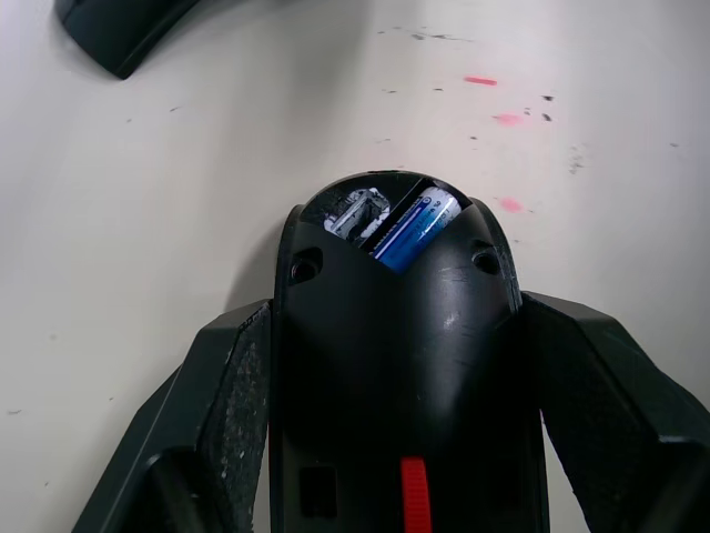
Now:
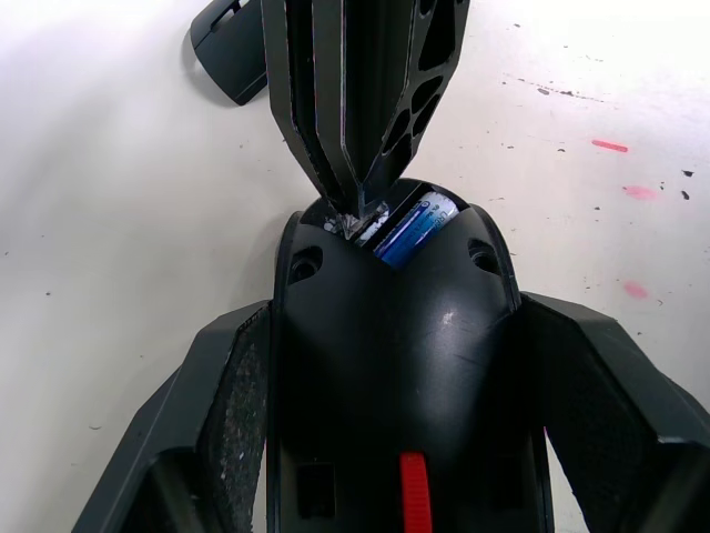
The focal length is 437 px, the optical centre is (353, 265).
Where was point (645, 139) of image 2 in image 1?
[510, 71]
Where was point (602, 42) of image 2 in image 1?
out of view
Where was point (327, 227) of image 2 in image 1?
on the gripper
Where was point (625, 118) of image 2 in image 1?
[491, 54]
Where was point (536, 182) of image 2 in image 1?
[418, 121]
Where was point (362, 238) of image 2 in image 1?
moved
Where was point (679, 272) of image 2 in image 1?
[546, 184]
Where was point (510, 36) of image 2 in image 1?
out of view
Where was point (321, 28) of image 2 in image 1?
moved
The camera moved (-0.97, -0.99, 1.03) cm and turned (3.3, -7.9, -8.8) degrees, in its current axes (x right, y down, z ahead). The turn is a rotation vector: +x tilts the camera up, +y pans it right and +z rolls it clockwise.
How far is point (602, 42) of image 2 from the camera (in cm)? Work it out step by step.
Same point in image 1: out of view, so can't triangulate
Depth ~ 18.4 cm
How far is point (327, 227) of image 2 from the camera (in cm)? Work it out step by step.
Same point in image 1: it moves with the camera, so can't triangulate
Depth ~ 10.8 cm
